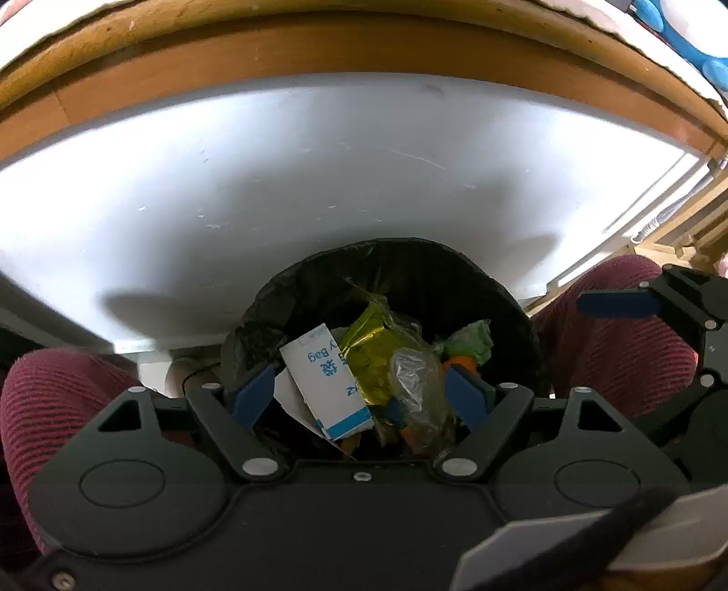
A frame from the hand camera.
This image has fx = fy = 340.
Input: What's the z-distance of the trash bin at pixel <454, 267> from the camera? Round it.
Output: 34 centimetres.
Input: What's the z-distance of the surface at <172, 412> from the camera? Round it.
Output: 8 centimetres.
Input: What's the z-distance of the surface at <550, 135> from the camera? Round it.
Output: 25 centimetres.
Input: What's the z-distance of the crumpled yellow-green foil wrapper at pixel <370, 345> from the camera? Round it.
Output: 37 centimetres.
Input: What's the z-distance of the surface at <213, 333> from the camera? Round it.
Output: 55 centimetres.
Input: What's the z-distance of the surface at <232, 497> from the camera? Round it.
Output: 5 centimetres.
